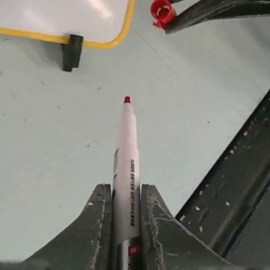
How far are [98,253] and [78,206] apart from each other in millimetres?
294

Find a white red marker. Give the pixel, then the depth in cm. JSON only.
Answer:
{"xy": [126, 163], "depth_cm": 15.0}

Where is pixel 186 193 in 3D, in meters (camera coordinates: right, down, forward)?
(0.054, 0.061, 0.418)

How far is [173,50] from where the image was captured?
0.470m

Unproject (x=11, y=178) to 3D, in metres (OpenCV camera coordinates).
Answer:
(-0.110, 0.039, 0.353)

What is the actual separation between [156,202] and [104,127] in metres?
0.289

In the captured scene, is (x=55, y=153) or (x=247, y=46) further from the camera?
(x=247, y=46)

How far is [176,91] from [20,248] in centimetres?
23.6

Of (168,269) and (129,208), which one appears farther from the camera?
(129,208)

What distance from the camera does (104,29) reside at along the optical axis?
1.293 ft

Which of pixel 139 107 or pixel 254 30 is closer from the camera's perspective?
pixel 139 107

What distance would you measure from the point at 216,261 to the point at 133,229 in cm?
3.0

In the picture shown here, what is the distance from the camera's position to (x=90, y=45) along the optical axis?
1.307ft

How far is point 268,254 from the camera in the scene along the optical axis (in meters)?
0.428

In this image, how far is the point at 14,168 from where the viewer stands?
1.170ft

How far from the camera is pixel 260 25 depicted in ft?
1.780

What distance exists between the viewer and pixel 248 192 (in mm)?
443

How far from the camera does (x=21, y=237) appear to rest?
0.341 m
